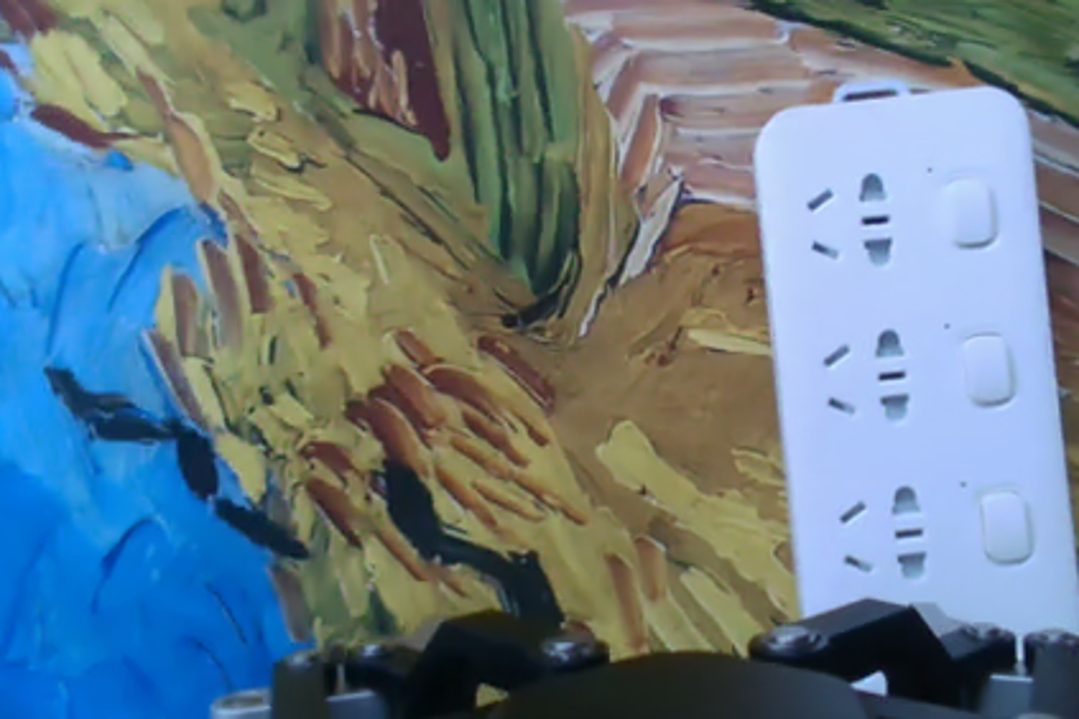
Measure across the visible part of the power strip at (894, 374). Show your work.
Physical size ≈ 7.4 cm
Edge pixels: (775, 388), (1054, 357)
Size in pixels = √((1054 - 775)² + (388 - 357)²) = 281 px
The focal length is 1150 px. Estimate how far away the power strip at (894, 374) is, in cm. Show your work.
Depth = focal length × physical size / size in pixels = 1150 × 7.4 / 281 = 30.3 cm
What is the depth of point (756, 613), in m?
0.332
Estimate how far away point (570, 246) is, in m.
0.333
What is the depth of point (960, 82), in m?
0.330
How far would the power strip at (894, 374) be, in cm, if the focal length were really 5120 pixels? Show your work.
Depth = focal length × physical size / size in pixels = 5120 × 7.4 / 281 = 134.8 cm
